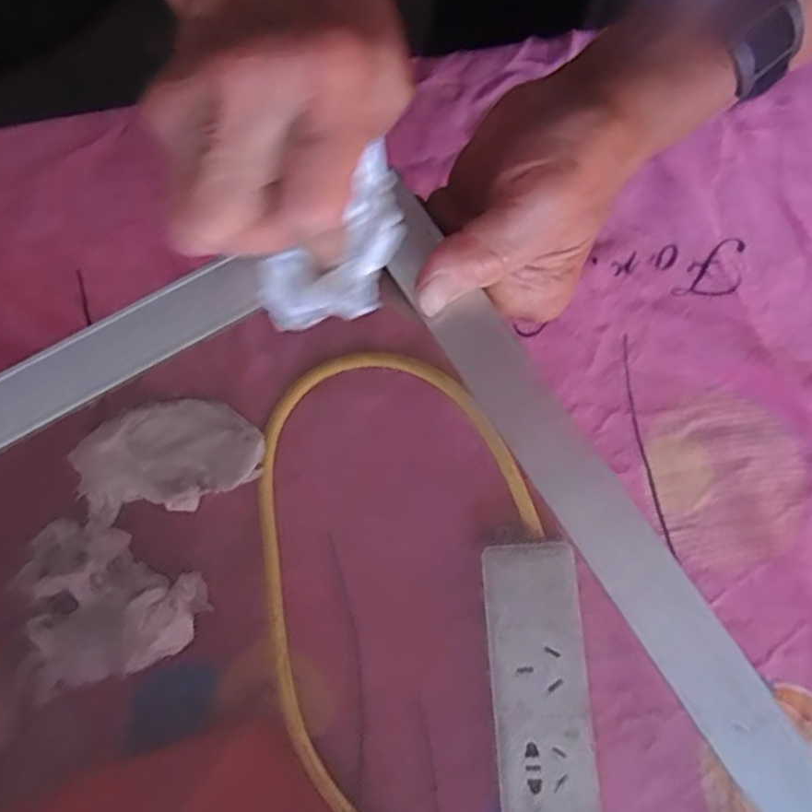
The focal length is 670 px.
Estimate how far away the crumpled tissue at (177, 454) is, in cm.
40.1
